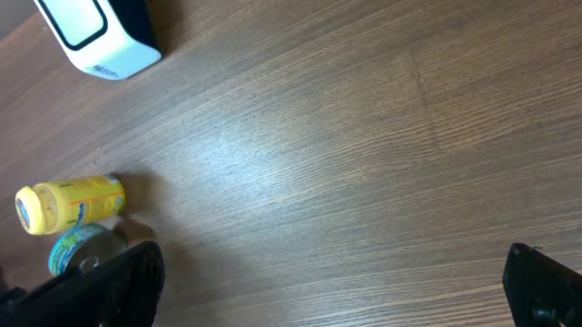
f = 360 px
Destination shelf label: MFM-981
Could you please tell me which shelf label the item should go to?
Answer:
MFM-981
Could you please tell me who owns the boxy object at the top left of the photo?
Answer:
I'm sorry, but the photo doesn't show who owns it.
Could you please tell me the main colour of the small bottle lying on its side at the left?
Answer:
The small bottle is mainly yellow.
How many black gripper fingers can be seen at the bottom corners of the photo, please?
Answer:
Two gripper fingers.
Side offset from my fingertips to the spot at (92, 14)?
Answer:
Left 261 mm.
